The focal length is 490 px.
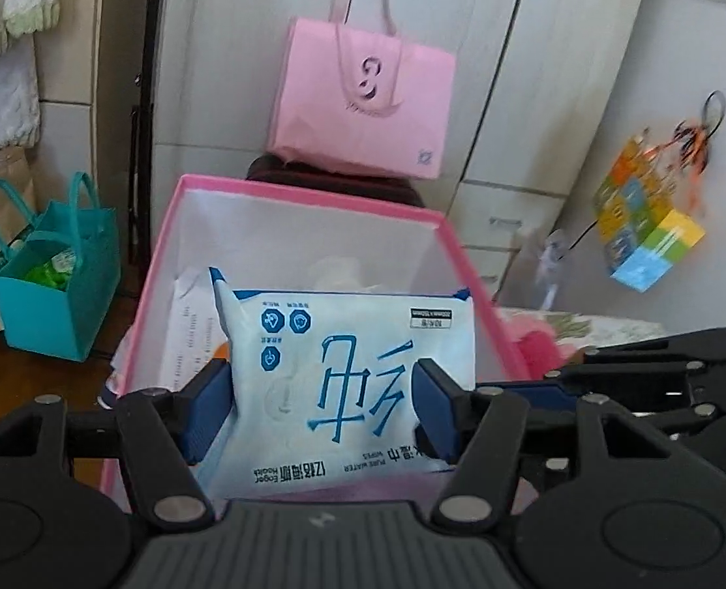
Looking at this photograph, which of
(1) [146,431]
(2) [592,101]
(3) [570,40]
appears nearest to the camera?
(1) [146,431]

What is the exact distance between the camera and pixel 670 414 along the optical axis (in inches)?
5.29

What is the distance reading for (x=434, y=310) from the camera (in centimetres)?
18.4

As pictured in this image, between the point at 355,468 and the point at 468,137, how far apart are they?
1.02 m

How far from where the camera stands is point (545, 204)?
1228 millimetres

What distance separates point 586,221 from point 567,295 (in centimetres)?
19.9

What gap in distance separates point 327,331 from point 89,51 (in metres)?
1.03

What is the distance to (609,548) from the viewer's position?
5.2 centimetres

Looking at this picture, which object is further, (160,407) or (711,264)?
(711,264)

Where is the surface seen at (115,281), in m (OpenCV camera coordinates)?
(-0.555, -0.023, 0.997)

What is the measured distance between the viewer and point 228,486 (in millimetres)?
134

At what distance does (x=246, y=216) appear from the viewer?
13.69 inches

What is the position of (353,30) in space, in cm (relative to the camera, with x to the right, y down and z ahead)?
(-0.9, -47.7, 79.1)

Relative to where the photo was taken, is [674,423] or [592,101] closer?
[674,423]

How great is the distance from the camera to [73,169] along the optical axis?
1006 mm

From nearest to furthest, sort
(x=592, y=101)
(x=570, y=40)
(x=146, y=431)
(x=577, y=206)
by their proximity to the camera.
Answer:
1. (x=146, y=431)
2. (x=570, y=40)
3. (x=592, y=101)
4. (x=577, y=206)

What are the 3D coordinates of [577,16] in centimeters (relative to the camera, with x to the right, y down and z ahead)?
(50.3, -60.9, 89.0)

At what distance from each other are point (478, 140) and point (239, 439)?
3.438 ft

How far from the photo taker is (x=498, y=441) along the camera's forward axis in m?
0.09

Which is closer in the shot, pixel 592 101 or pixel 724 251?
pixel 724 251

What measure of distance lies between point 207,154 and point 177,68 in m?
0.20

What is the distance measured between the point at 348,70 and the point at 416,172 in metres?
0.23

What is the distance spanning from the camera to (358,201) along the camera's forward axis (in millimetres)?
359
